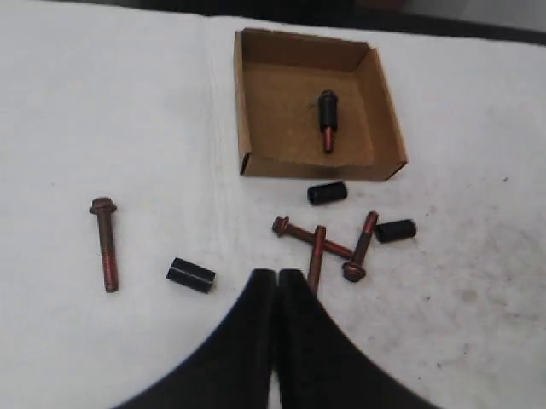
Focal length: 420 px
Question: Is the cardboard box located at (257, 102) skinnier than 0.29 metres?
Answer: Yes

Question: In comparison with the single bolt located at (105, 243), is the cardboard box located at (257, 102) positioned left or right in the photo?
Answer: Right

Question: With respect to the image's vertical axis, is the single bolt located at (105, 243) displaced down or up from the cardboard box located at (257, 102)?
Answer: Down

